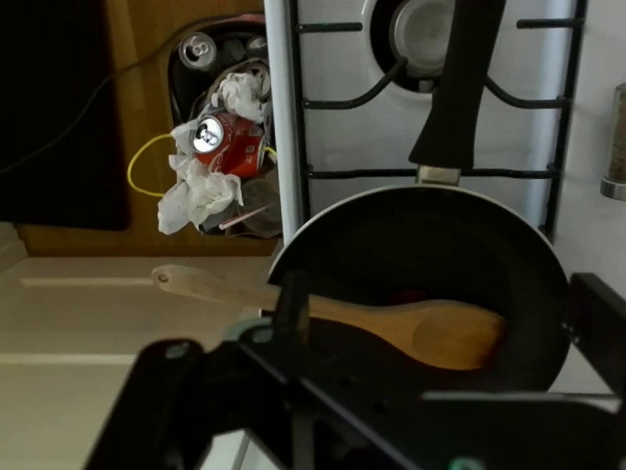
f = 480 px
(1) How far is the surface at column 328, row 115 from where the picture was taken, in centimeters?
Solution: About 42.1 cm
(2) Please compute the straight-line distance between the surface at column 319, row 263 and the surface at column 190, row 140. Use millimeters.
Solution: About 378 mm
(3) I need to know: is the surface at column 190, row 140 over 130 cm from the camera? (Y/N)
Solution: N
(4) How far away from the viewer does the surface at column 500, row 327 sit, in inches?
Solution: About 16.9 in
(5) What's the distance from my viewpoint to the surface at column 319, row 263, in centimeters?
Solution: About 40.1 cm
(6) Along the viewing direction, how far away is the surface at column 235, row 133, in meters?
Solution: About 0.696 m
